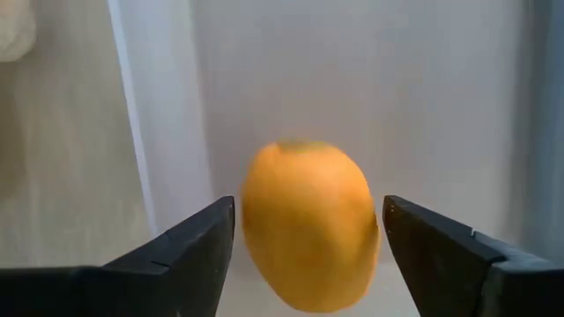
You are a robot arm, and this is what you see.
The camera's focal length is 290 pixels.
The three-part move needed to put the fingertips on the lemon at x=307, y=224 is 0.003 m to the left, 0.001 m down and 0.010 m back.
